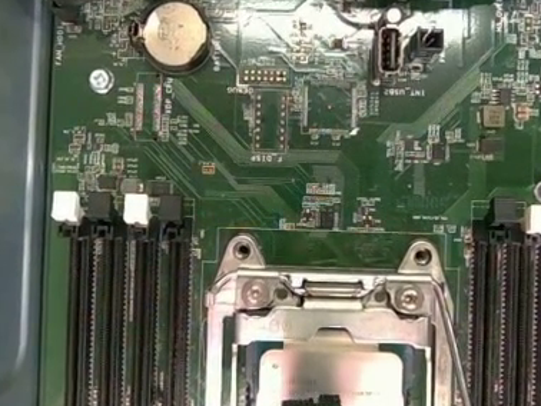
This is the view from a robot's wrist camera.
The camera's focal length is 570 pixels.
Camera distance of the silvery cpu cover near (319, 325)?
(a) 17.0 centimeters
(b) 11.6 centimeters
(a) 17.0 centimeters
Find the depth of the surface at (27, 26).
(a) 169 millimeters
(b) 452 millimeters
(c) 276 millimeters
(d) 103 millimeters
(a) 169 millimeters
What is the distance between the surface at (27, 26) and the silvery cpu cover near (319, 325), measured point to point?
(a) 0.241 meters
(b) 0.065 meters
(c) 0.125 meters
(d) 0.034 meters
(c) 0.125 meters
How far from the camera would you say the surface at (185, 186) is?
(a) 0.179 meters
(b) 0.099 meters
(a) 0.179 meters
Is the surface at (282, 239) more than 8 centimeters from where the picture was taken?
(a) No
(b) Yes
(b) Yes
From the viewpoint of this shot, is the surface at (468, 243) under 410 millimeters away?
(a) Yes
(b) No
(a) Yes
